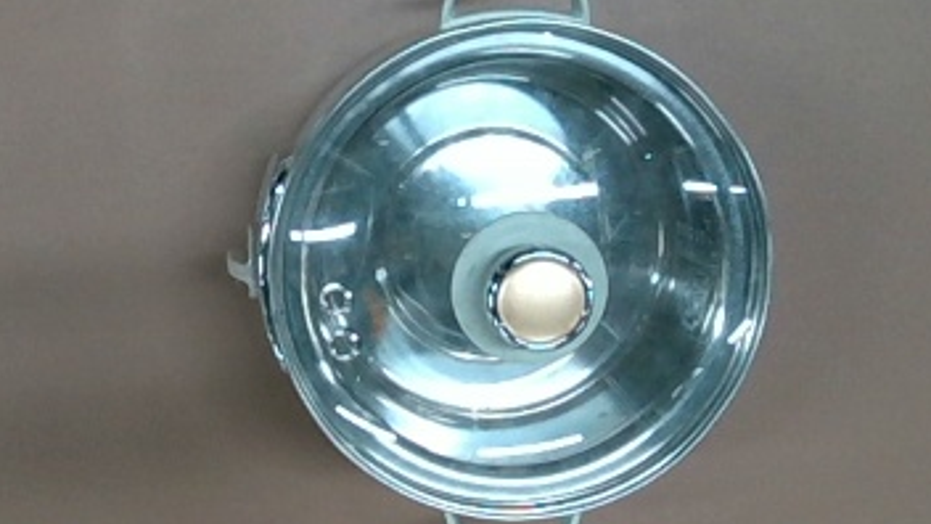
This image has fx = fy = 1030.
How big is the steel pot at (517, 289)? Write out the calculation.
Actual size ≈ 24.1 cm
Edges: (337, 445), (694, 88)
Size in pixels = √((694 − 337)² + (445 − 88)²) = 505 px
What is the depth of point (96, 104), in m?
0.600
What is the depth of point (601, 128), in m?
0.533
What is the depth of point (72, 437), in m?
0.624
